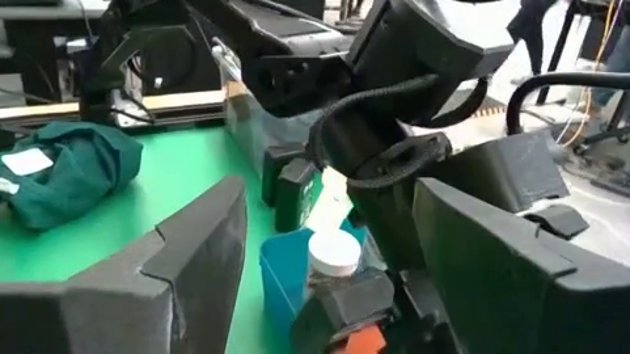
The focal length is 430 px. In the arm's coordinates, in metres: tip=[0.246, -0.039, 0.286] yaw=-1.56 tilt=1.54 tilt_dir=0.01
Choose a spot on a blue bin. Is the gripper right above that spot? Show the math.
Blue bin: pixel (283, 251)
Going straight down, the gripper lands: below the picture
Gap right in the picture ≈ -0.006 m
Gap up in the picture ≈ 0.268 m
Picture right, in the arm's axes = (cos(yaw), sin(yaw)) = (cos(-1.56), sin(-1.56)) = (0.011, -1.000)
Picture up, in the arm's axes = (-sin(yaw), cos(yaw)) = (1.000, 0.011)
Move = gap right * picture right + gap up * picture up = -0.006 * (0.011, -1.000) + 0.268 * (1.000, 0.011) = (0.268, 0.009) m
New position = tip + move = (0.246, -0.039) + (0.268, 0.009) = (0.514, -0.030) m
Length of the move = sqrt(0.268^2 + 0.009^2) = 0.268 m
Lined up (within 0.02 m)? 0.268 >= 0.02, so no
